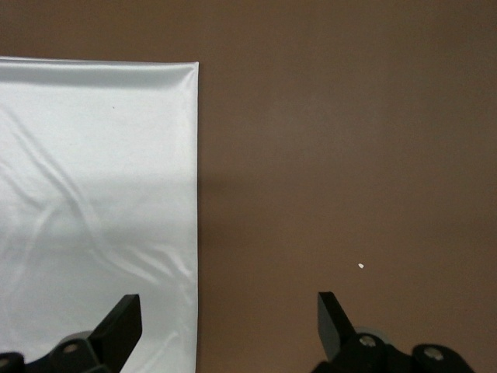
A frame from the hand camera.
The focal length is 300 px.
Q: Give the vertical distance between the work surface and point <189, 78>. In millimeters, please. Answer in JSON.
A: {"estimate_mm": 0}
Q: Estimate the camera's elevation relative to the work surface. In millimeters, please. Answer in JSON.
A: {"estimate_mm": 532}
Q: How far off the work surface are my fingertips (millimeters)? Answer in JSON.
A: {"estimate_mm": 376}
